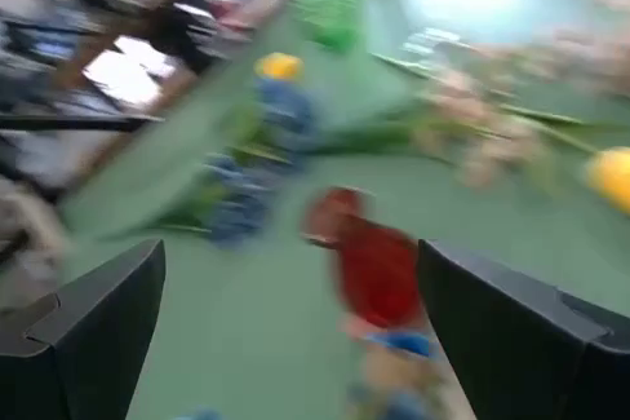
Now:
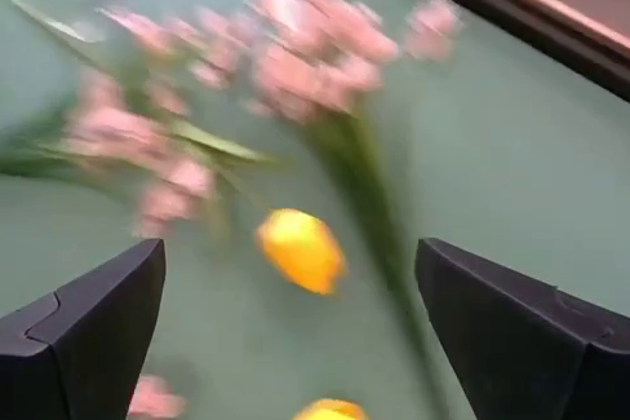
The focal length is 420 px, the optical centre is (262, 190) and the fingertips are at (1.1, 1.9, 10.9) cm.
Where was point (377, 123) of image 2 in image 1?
out of view
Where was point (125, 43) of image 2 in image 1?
[461, 64]
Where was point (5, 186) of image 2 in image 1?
[353, 157]
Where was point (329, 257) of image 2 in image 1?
out of view
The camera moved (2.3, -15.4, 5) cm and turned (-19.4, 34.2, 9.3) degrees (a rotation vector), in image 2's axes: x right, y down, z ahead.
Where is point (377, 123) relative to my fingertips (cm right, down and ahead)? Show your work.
In image 1: out of view, so can't triangulate
Estimated depth ≈ 27.2 cm
Right of the camera = (x - centre x) × depth / focal length = (377 - 262) × 27.2 / 420 = 7.4 cm
Down from the camera = (y - centre y) × depth / focal length = (123 - 190) × 27.2 / 420 = -4.3 cm
From the fingertips = (right, down, depth) - fingertips = (7.4, -4.3, 27.2) - (1.1, 1.9, 10.9) = (6.3, -6.2, 16.3) cm
Would the fingertips close on that exact spot? no
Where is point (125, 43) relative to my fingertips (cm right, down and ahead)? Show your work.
In image 1: (461, 64)
Lens distortion: small
Without the rotation = (461, 64) rotated by (19.4, -34.2, -9.3) degrees = (168, -114)
Shift in y = -114 - 43 = -157 px
Pixels from centre = -114 - 190 = -304 px
Depth = (focal length × move down - pixels from centre × move ahead) / shift = (420 × (-15.4) - (-304) × 5) / (-157) = (-6468 - (-1520)) / (-157) = -4948 / (-157) = 31.5 cm
Right of the camera = (x - centre x) × depth / focal length = (125 - 262) × 31.5 / 420 = -10.3 cm
Down from the camera = (y - centre y) × depth / focal length = (43 - 190) × 31.5 / 420 = -11.0 cm
From the fingertips = (right, down, depth) - fingertips = (-10.3, -11.0, 31.5) - (1.1, 1.9, 10.9) = (-11.4, -12.9, 20.6) cm
Would the fingertips close on that exact spot? no
